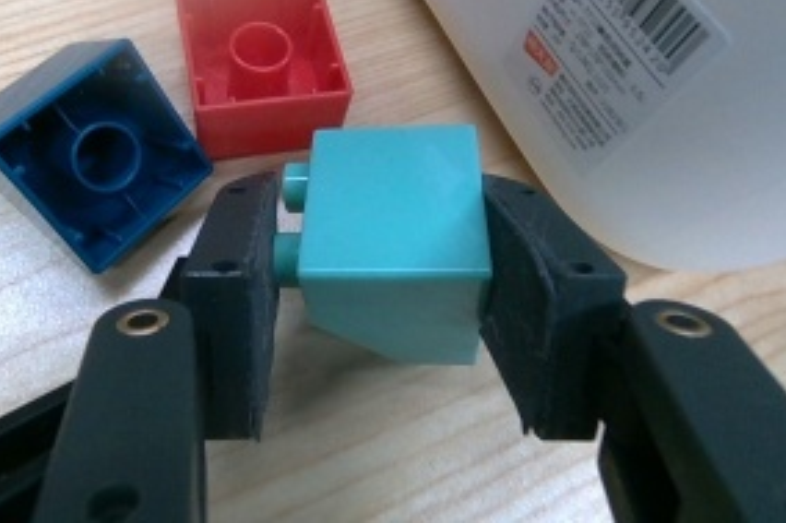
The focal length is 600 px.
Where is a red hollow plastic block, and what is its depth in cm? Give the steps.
Pixel: (264, 59)
Edges: (188, 76), (338, 53)
Size in pixels = sqrt((338 - 188)^2 + (76 - 53)^2) = 152 px
Real size: about 3.4 cm
Depth = focal length * real size / size in pixels = 600 * 3.4 / 152 = 13.4 cm
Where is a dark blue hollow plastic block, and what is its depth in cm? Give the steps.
Pixel: (84, 142)
Edges: (20, 206), (153, 81)
Size in pixels = sqrt((153 - 20)^2 + (206 - 81)^2) = 183 px
Real size: about 3.1 cm
Depth = focal length * real size / size in pixels = 600 * 3.1 / 183 = 10.2 cm
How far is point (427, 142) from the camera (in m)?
0.098
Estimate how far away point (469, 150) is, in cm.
9.7
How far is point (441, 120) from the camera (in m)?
0.148
